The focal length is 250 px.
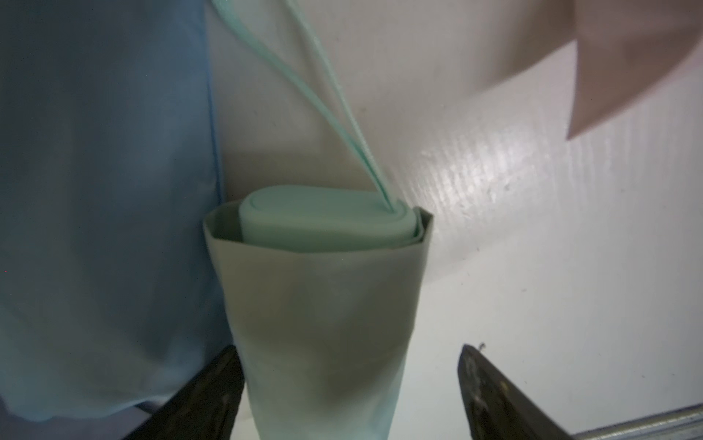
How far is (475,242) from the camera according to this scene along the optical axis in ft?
0.345

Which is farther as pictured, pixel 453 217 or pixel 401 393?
pixel 401 393

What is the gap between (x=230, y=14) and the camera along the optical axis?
2.70 inches

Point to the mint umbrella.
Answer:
[323,224]

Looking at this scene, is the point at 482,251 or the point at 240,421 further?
the point at 240,421

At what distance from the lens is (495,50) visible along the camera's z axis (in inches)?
2.89

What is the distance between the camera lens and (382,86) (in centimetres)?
7.8

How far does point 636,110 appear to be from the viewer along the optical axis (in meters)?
0.082

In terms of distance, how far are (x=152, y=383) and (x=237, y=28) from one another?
0.350ft

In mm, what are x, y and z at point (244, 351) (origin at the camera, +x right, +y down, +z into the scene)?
(-32, 37, 74)

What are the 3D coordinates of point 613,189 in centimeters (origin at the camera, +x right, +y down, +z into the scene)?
(10.3, -1.1, 9.5)

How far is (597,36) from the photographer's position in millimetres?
72

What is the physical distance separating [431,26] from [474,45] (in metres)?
0.014

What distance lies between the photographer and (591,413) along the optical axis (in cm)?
17.7

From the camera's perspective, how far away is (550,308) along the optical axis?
0.411 ft

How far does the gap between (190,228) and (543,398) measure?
232mm

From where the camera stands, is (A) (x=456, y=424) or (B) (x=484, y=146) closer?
(B) (x=484, y=146)

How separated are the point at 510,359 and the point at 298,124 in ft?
0.552
